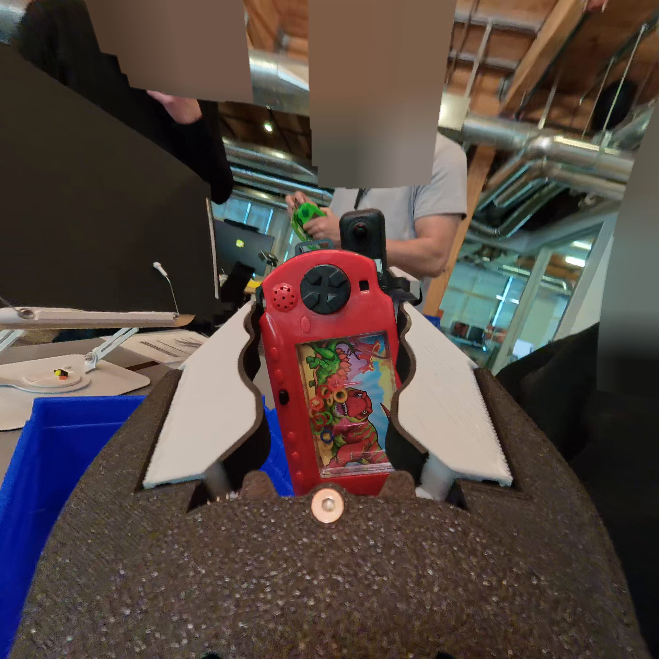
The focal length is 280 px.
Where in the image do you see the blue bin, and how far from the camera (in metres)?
[53, 445], 0.235 metres

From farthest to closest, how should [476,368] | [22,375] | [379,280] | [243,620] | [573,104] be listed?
1. [573,104]
2. [22,375]
3. [379,280]
4. [476,368]
5. [243,620]

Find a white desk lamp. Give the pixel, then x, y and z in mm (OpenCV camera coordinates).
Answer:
(89, 317), at (-297, -15, 342)

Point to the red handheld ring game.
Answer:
(342, 403)

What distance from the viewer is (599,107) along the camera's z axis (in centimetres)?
238.9

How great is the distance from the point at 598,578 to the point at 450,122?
10.124ft

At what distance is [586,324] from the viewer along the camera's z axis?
8.105 feet

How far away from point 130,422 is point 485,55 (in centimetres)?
378.9

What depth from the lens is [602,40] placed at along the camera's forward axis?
6.926 feet

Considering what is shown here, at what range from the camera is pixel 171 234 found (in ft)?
1.61

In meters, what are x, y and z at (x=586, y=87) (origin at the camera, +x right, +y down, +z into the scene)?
(2.298, -2.172, 2.476)

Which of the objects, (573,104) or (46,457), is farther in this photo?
(573,104)

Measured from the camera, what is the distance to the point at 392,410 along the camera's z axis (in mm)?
76

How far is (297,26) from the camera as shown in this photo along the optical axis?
9.206 feet

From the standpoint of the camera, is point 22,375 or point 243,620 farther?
point 22,375

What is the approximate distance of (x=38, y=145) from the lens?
0.32m

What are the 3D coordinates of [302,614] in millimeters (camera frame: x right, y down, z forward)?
(-4, 41, 40)

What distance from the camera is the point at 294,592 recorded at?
42mm

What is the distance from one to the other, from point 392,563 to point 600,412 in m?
0.31

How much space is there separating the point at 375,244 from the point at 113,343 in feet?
1.57
